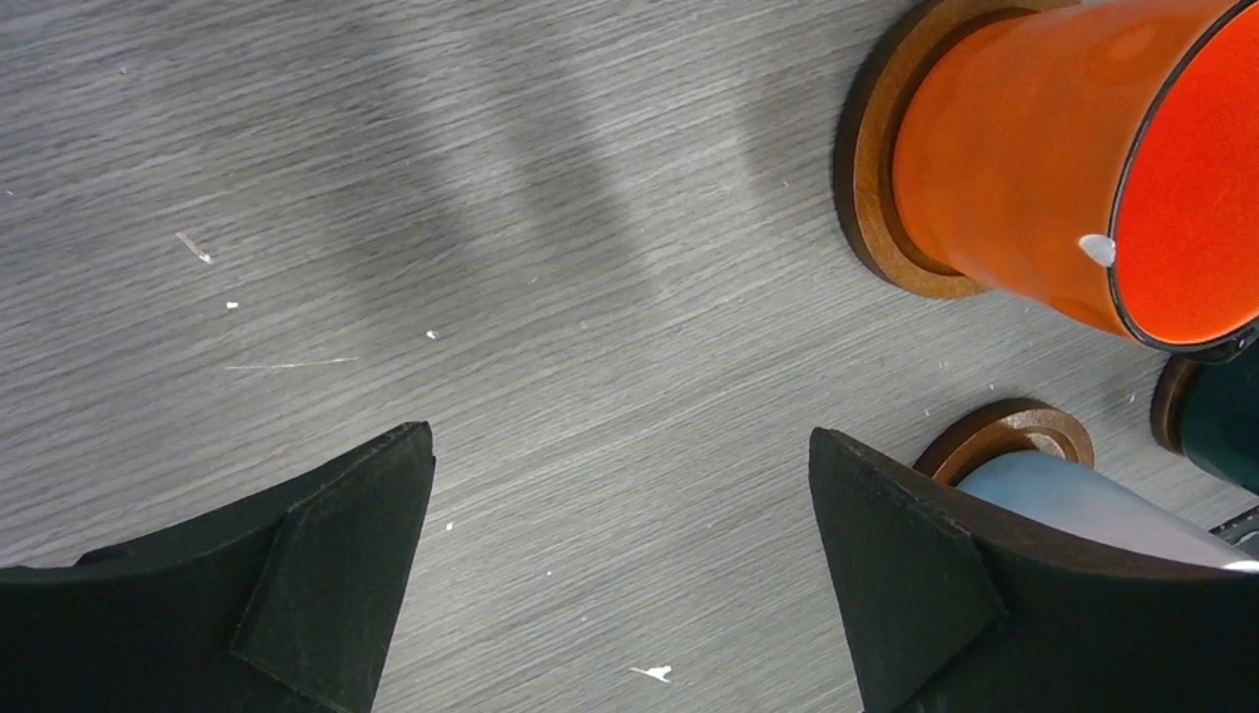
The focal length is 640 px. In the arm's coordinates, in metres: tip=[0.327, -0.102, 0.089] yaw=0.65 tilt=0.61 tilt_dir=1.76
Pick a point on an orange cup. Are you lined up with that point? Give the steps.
Orange cup: pixel (1047, 147)
Where the gripper would land if it went straight down: (556, 343)
Error right in the picture ≈ 0.110 m
Error up in the picture ≈ 0.063 m
Picture right, in the arm's axes = (cos(yaw), sin(yaw)) = (cos(0.65), sin(0.65)) = (0.796, 0.605)
Picture up, in the arm's axes = (-sin(yaw), cos(yaw)) = (-0.605, 0.796)
Move = error right × picture right + error up × picture up = 0.110 × (0.796, 0.605) + 0.063 × (-0.605, 0.796) = (0.049, 0.117) m
Target = tip + move = (0.327, -0.102) + (0.049, 0.117) = (0.376, 0.015) m
Distance to move = √(0.049² + 0.117²) = 0.127 m
Lined up (within 0.02 m)? 0.127 ≥ 0.02, so no
